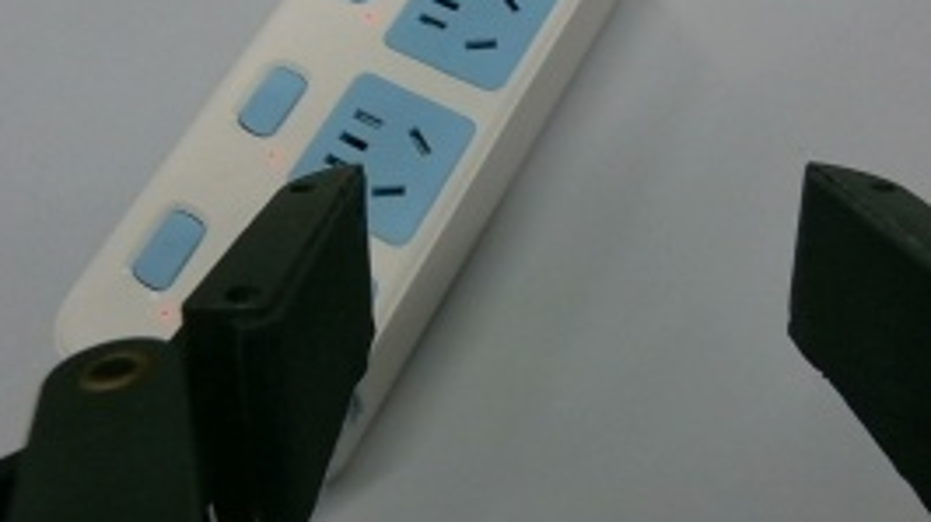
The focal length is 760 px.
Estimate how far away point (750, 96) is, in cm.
20.2
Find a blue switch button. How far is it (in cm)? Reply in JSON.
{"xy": [173, 243], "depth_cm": 17.3}
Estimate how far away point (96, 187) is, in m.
0.22
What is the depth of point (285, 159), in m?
0.18
